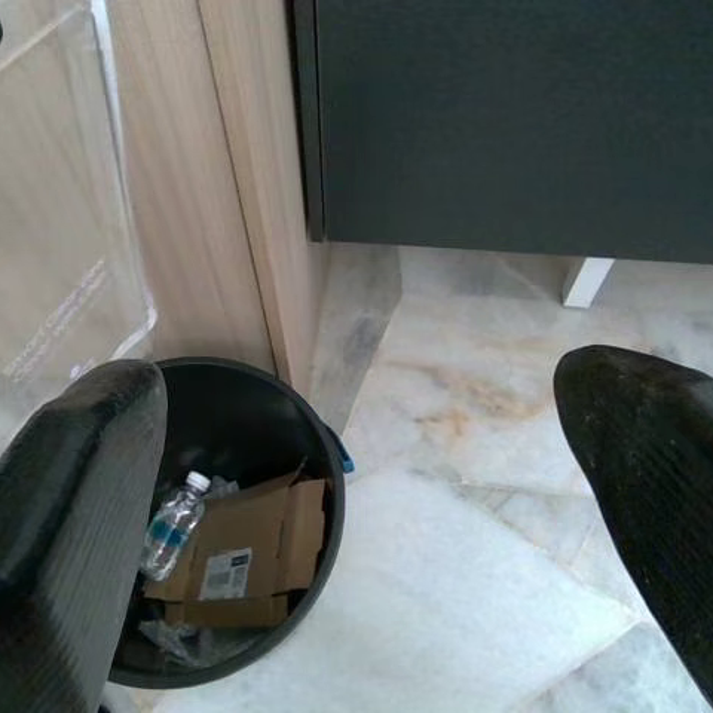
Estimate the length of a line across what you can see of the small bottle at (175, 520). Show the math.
Physical size ≈ 13.3 cm
Edges: (145, 575), (201, 474)
Apparent size = √((201 − 145)² + (575 − 474)²) = 115 px
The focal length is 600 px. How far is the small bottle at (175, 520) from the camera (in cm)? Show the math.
Depth = focal length × physical size ÷ apparent size = 600 × 13.3 ÷ 115 = 69.4 cm
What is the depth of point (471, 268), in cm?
96.1
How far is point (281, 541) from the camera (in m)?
0.58
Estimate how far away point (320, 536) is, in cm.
53.4
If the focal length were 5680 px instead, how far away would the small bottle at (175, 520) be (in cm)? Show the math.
Depth = focal length × physical size ÷ apparent size = 5680 × 13.3 ÷ 115 = 656.9 cm
